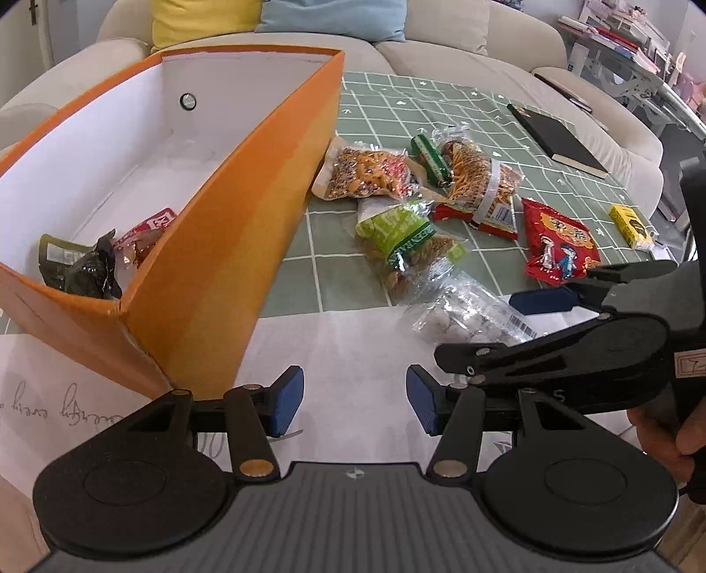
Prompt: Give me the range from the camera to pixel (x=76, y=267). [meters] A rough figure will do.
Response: The camera is 0.17 meters from pixel (x=76, y=267).

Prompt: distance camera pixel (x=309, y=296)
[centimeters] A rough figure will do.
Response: It's roughly 22 centimeters from the lens.

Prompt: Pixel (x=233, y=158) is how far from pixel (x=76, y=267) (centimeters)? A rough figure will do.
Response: Estimated: 17 centimeters.

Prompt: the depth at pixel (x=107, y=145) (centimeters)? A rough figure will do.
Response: Maybe 23 centimeters.

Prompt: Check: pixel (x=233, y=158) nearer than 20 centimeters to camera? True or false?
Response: True

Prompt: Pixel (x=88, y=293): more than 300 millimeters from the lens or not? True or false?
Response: False

